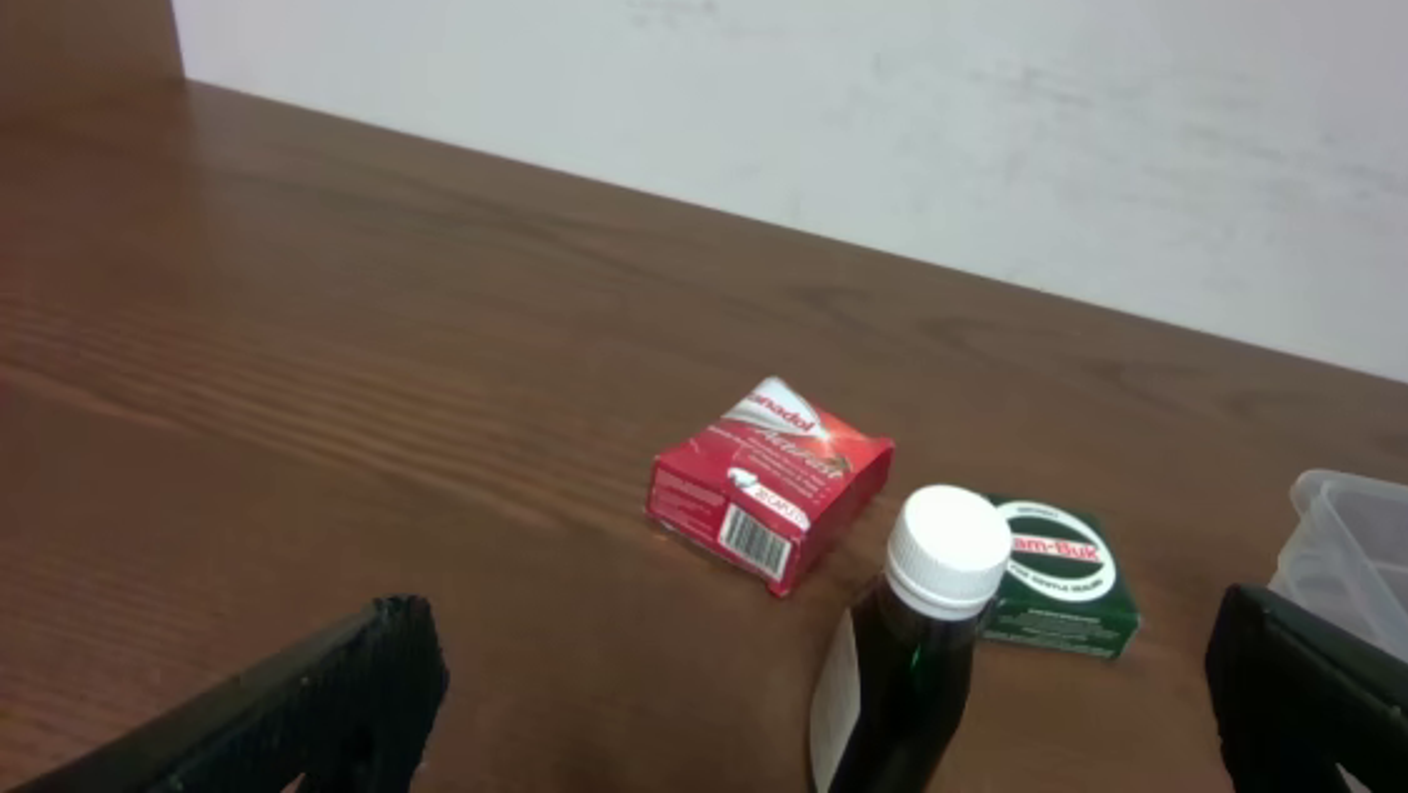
> Does the white cap seen at 954,534 fail to be farther from the camera than the green packet seen at 1064,609?
yes
> If your eyes travel down the frame, which of the bottle seen at 896,669 or the white cap seen at 954,534 is the final one they meet?
the bottle
> If a lidar swept both from the same distance, which of the white cap seen at 954,534 or the red box seen at 764,484 would it hit with fewer beams?
the white cap
> A robot ignoring depth compares the image sizes of the white cap seen at 954,534 and the green packet seen at 1064,609. Would it overestimate or underestimate the true size of the white cap seen at 954,534 relative to the green packet seen at 1064,609?
overestimate
